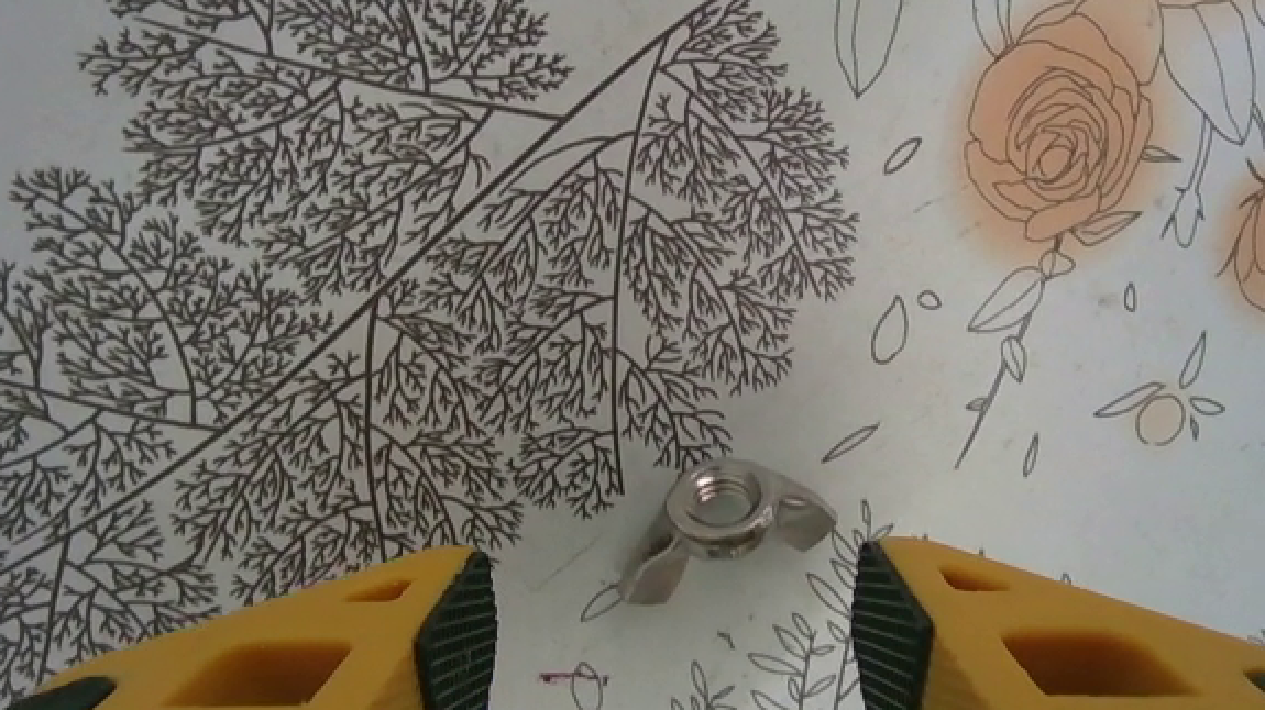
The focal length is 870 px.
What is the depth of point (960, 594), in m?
0.075
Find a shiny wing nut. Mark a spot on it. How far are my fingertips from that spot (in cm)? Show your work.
Where the fingertips would meet: pixel (674, 586), depth ≈ 9.3 cm
Shiny wing nut: pixel (727, 504), depth ≈ 10.7 cm
Ahead = object depth − fingertip depth = 10.7 − 9.3 = 1.4 cm
Right of the fingertips ≈ 0.7 cm
Down from the fingertips ≈ -0.5 cm
Total distance = √(ahead² + right² + down²) = √(1.4² + 0.7² + (-0.5)²) = 1.6 cm
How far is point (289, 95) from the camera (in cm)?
9.3
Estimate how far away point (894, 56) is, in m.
0.105
